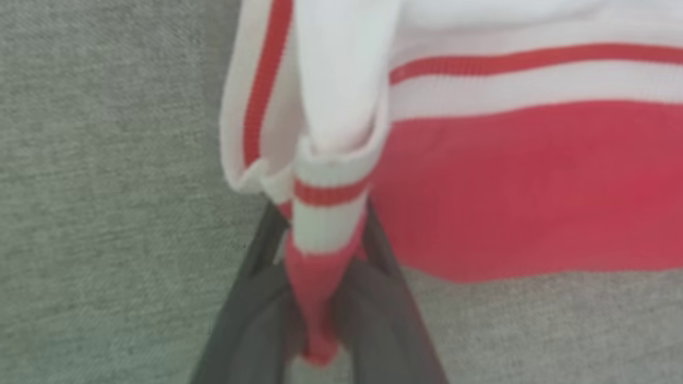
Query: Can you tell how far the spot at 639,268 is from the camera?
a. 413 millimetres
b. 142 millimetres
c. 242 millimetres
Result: b
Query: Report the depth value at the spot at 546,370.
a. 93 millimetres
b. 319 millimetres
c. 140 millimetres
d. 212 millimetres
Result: c
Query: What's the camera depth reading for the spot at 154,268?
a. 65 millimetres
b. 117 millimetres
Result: b
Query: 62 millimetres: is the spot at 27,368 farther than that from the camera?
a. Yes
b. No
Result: a
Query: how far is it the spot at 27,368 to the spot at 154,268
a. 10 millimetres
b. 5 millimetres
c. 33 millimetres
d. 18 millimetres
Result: c
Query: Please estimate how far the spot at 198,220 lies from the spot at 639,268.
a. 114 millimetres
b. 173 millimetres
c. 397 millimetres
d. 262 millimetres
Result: a
